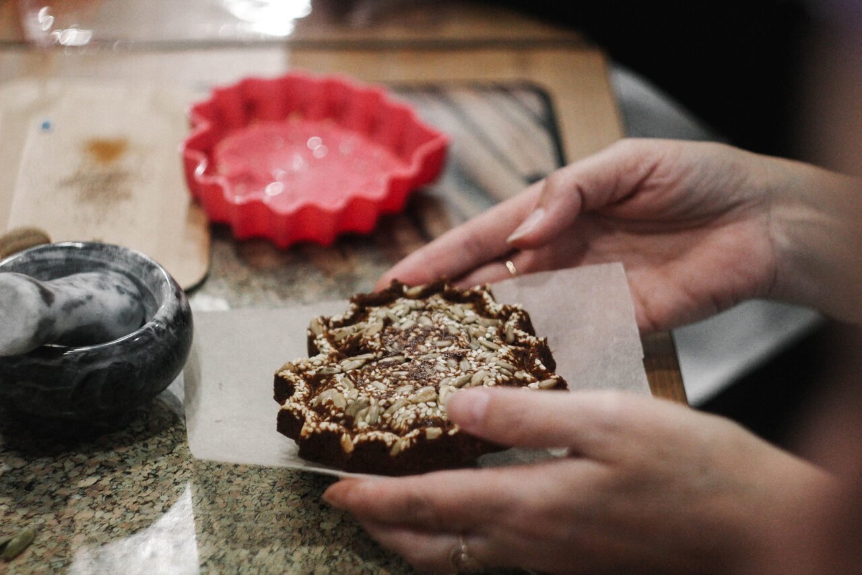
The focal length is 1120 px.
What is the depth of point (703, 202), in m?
0.567
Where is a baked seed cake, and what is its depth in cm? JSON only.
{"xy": [404, 376], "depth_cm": 47.2}
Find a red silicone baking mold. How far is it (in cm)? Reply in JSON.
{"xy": [307, 157], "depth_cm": 65.6}
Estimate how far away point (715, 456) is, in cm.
41.6
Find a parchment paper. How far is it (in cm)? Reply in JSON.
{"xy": [280, 340], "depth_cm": 51.9}
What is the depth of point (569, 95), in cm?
75.1
